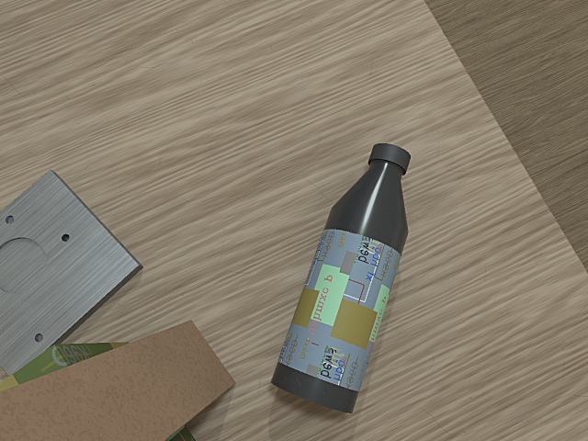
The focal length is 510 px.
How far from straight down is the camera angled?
13 degrees
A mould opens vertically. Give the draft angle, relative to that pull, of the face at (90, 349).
0 degrees
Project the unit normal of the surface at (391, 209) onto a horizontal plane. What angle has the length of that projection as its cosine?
56 degrees
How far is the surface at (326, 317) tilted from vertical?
73 degrees
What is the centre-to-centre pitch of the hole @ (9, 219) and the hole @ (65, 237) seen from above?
0.047m
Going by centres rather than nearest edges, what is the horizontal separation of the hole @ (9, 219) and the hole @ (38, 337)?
0.095m
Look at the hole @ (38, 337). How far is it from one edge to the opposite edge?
0.006m
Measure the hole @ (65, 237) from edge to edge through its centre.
0.006m
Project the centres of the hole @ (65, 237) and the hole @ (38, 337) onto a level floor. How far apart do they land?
0.076m
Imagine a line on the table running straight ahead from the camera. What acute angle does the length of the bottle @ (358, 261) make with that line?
17 degrees
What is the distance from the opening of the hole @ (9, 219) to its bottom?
0.004m
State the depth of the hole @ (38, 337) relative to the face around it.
0.005m
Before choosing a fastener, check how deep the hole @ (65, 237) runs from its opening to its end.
0.010m
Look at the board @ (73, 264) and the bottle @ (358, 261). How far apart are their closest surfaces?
0.125m
